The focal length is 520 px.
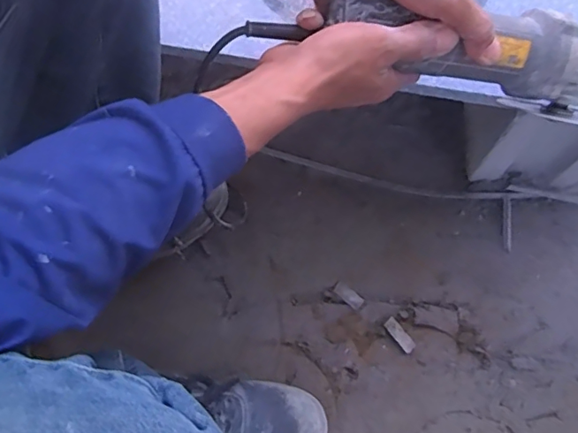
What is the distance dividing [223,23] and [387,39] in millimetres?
255

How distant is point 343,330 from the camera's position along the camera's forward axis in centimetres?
63.9

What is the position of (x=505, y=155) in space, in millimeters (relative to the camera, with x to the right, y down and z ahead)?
(285, -81, 680)

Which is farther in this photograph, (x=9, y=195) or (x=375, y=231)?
(x=375, y=231)

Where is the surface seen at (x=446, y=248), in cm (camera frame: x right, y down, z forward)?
(20.8, 4.3, 67.9)

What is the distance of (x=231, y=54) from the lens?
0.541m

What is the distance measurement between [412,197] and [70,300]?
1.688 feet

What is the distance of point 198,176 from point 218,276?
363 mm

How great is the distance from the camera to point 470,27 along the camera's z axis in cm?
38.5

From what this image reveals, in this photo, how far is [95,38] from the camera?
42.8 centimetres

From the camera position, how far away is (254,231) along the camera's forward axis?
70.0 cm

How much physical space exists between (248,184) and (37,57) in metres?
0.363

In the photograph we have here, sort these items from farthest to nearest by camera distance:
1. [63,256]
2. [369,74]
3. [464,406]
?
[464,406]
[369,74]
[63,256]

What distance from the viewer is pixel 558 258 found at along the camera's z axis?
2.224 feet

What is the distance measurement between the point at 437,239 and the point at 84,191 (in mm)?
503

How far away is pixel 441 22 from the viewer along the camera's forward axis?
0.390 meters

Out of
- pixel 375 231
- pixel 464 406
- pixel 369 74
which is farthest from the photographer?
pixel 375 231

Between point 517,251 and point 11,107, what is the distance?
1.967 feet

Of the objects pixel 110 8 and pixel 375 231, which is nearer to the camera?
pixel 110 8

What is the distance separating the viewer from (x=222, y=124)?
13.34 inches

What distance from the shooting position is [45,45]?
392 mm

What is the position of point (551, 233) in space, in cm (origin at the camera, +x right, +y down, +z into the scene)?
(35.2, 2.3, 69.1)

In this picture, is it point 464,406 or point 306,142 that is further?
point 306,142
